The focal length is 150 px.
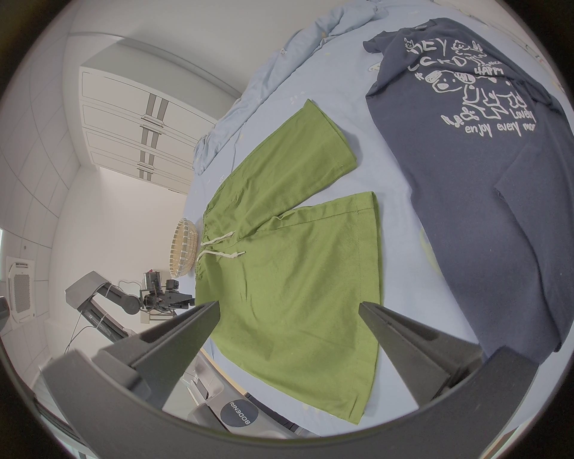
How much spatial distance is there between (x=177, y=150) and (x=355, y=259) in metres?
1.948

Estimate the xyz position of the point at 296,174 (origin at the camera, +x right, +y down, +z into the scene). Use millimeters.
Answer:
(15, -83, 225)

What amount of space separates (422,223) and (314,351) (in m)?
0.184

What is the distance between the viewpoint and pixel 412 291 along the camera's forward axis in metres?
0.112

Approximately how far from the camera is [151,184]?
196.8 cm

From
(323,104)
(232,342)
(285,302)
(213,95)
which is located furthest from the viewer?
(213,95)

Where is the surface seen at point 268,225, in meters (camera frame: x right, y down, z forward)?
(-0.032, -0.007, 0.267)

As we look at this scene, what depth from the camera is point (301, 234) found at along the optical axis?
0.220 meters

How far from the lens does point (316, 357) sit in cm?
15.3

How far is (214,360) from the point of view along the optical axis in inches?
12.64

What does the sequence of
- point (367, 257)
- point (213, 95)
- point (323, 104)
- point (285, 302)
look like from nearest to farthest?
point (367, 257) → point (285, 302) → point (323, 104) → point (213, 95)

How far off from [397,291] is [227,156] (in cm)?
72.9

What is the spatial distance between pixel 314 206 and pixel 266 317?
0.189 meters

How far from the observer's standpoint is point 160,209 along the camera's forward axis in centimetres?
241.2

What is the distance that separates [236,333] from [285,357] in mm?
119

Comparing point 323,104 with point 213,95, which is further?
point 213,95

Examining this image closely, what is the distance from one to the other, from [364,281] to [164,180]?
2583 mm

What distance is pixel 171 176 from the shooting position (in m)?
1.746

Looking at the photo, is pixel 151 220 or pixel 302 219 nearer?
pixel 302 219

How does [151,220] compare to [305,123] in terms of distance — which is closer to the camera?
[305,123]

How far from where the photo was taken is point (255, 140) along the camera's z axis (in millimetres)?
445

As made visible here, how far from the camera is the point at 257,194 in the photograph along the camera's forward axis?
333mm

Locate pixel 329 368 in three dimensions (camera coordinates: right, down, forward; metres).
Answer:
(0.050, 0.160, 0.138)
